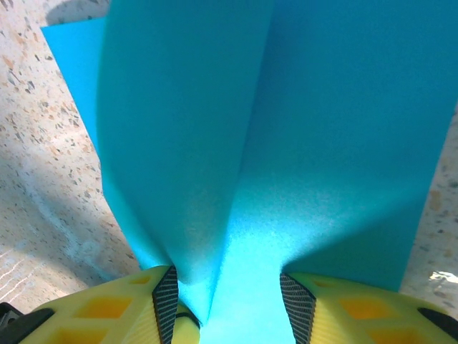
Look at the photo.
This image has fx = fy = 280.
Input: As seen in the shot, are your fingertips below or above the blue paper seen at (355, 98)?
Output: below
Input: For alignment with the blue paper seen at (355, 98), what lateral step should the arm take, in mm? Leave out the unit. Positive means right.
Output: 22
